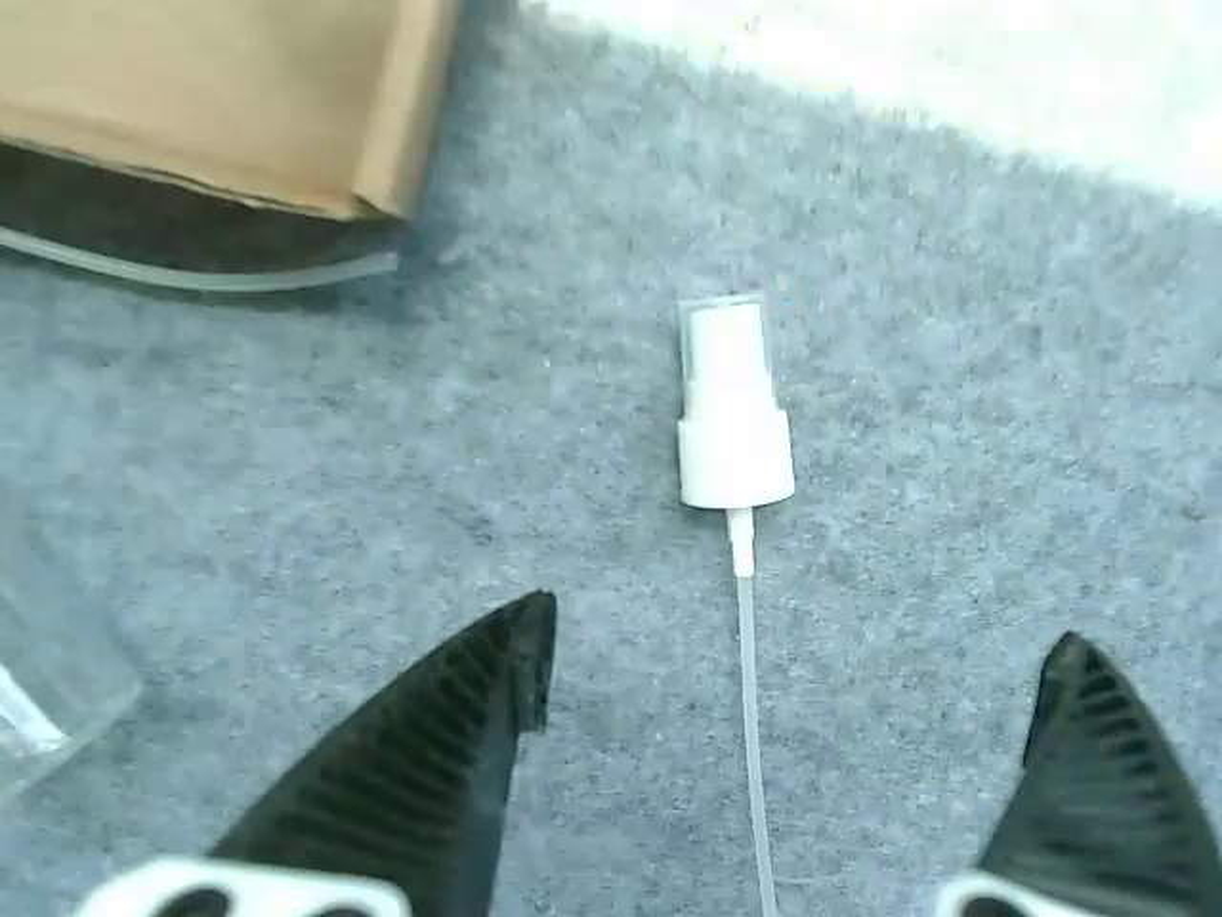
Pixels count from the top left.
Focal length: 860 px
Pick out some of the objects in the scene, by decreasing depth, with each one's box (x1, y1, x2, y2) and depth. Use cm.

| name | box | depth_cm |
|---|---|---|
| translucent plastic tube | [737, 577, 779, 917] | 19.4 |
| clear plastic bottle | [0, 485, 141, 802] | 18.5 |
| white spray pump nozzle | [678, 296, 794, 510] | 16.8 |
| brown cardboard box | [0, 0, 460, 220] | 16.6 |

